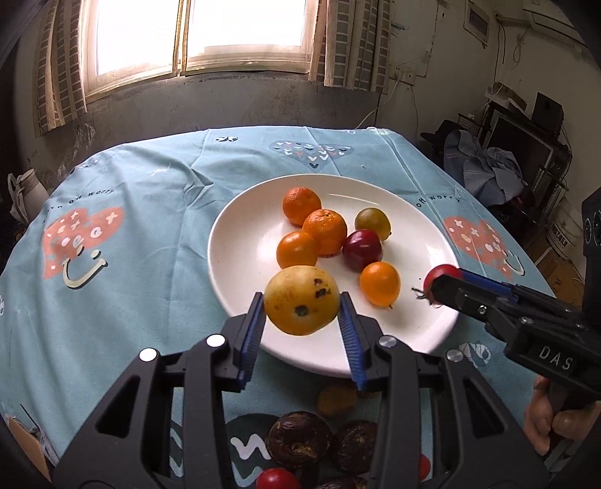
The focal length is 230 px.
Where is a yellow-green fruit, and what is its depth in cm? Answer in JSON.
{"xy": [373, 224], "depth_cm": 23.8}
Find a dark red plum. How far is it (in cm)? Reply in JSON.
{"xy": [363, 245], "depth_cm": 21.0}
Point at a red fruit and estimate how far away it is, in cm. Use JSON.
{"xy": [441, 273], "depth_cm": 13.3}
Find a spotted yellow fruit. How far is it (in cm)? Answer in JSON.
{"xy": [301, 305], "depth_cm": 10.2}
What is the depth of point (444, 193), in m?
0.356
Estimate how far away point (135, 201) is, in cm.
25.4
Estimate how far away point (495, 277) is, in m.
0.221
